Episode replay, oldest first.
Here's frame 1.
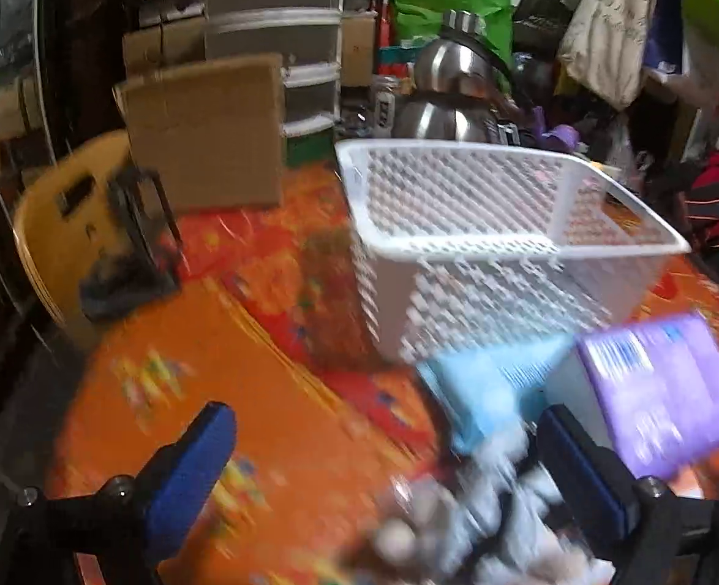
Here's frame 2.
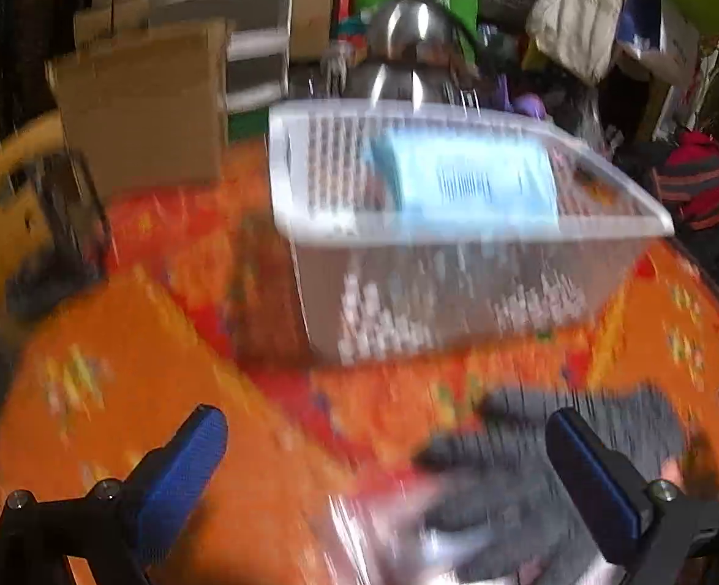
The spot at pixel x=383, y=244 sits 17.8 centimeters from the camera.
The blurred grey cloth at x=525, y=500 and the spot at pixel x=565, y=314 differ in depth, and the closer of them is the blurred grey cloth at x=525, y=500.
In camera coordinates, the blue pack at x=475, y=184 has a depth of 25.3 centimeters.
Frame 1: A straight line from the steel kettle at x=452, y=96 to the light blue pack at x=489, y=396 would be 40.2 centimeters long.
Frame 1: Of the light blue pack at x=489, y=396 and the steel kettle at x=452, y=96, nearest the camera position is the light blue pack.
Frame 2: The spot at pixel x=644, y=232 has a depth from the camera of 20.8 centimeters.
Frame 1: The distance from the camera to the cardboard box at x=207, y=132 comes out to 42.0 centimeters.
